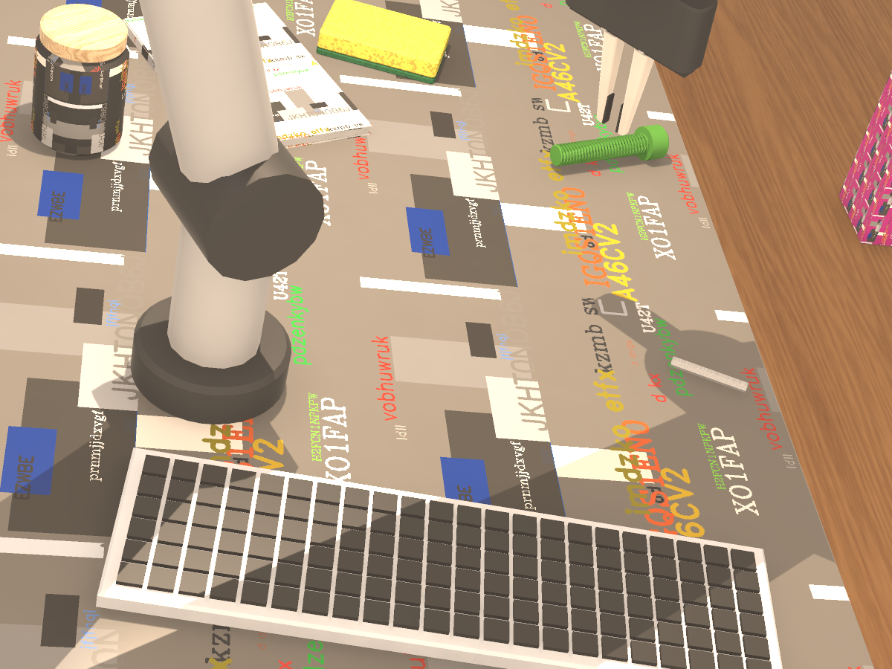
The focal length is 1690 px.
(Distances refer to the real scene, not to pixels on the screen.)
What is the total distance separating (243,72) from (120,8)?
0.60 metres

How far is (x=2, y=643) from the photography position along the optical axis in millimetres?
994

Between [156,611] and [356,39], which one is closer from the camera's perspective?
[156,611]

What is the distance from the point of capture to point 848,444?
2279 mm

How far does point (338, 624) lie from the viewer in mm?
1036

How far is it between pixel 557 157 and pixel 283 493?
499 millimetres

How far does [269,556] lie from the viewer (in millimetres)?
1064

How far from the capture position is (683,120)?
2845mm

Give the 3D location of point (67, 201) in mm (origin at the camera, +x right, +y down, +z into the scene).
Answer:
(-297, -105, 1325)

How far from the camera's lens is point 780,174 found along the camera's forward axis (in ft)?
9.11

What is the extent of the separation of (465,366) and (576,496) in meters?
0.14

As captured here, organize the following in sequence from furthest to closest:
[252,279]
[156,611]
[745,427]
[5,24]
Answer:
[5,24], [745,427], [252,279], [156,611]

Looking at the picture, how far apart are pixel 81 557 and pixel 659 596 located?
14.63 inches

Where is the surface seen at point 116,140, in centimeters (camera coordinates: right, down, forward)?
(-27.0, -15.8, 138.3)

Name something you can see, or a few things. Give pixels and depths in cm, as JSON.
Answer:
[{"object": "sponge", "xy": [383, 40], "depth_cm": 156.2}, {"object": "bolt", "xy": [614, 147], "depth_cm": 150.7}]

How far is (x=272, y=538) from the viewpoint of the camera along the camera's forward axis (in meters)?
1.08

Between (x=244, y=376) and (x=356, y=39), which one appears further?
(x=356, y=39)

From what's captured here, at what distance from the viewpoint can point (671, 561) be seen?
1.13 meters
